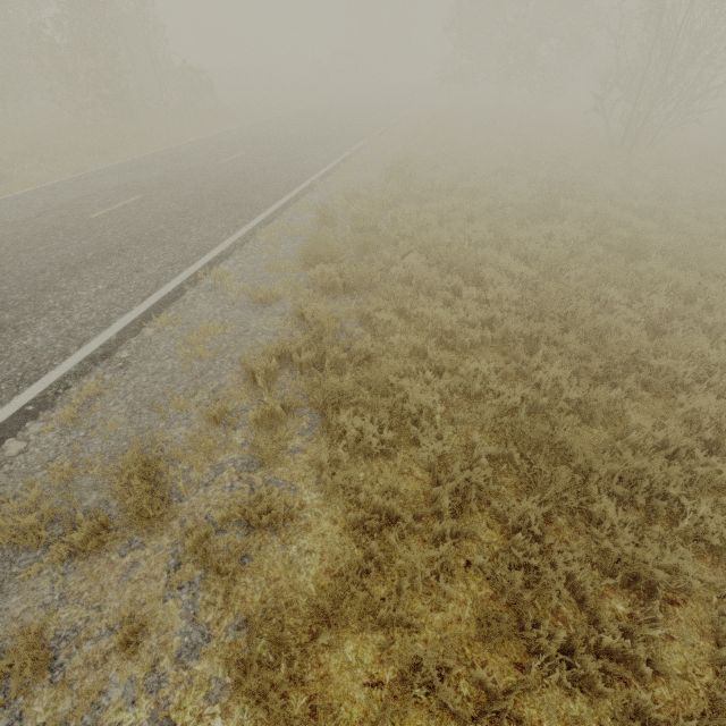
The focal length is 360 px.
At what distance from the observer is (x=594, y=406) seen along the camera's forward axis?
16.6 feet

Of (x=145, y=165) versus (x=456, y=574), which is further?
(x=145, y=165)

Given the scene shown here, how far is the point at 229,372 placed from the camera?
206 inches

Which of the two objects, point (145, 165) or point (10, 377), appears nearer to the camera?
point (10, 377)

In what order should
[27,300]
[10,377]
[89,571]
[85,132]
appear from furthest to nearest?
[85,132] > [27,300] > [10,377] > [89,571]

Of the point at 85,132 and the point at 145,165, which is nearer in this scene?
the point at 145,165

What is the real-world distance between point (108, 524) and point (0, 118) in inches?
985

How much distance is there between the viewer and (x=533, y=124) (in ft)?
69.4

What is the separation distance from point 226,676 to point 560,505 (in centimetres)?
332

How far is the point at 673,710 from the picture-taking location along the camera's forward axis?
2807mm

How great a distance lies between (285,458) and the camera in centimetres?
421

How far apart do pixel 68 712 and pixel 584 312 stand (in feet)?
24.9

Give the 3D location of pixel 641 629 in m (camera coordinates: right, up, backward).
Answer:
(2.29, -2.18, -2.98)

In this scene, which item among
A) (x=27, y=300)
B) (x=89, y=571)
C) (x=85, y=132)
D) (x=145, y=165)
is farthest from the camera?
(x=85, y=132)

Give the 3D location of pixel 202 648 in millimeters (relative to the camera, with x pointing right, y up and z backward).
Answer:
(-1274, -2264, -2881)

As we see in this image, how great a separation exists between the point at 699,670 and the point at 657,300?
552cm

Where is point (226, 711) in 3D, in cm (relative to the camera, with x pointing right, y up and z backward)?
(-100, -255, -266)

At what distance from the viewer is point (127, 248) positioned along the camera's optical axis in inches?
299

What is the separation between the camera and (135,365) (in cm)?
527

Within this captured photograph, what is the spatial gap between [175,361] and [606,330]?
23.7ft

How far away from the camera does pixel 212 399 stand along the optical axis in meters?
4.82
